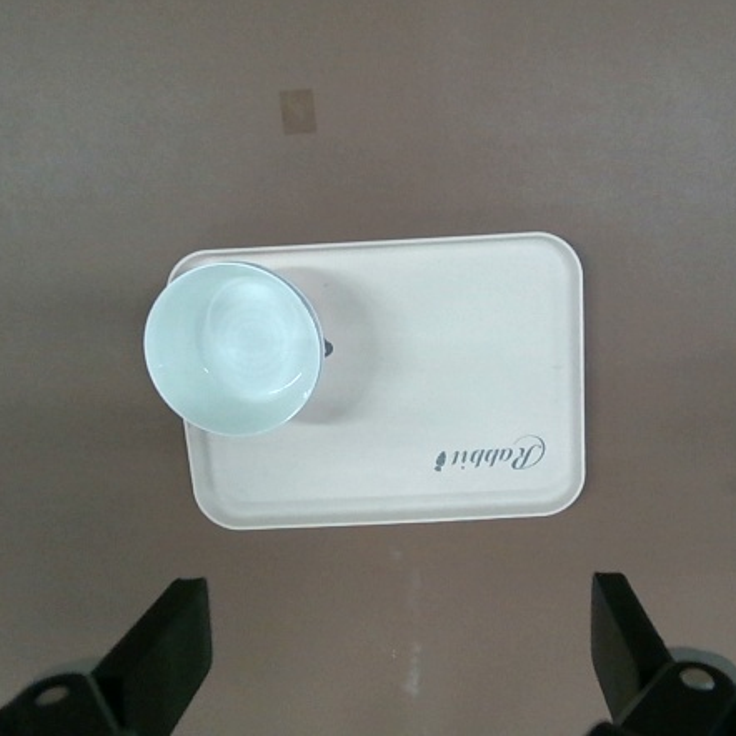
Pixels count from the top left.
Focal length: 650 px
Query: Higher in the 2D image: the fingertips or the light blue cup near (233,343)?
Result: the light blue cup near (233,343)
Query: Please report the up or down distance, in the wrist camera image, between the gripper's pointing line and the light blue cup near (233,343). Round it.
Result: 3 cm up
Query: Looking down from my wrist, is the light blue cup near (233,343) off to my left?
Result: yes
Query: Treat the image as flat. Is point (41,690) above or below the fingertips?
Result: below
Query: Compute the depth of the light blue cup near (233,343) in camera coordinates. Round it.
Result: 48 cm
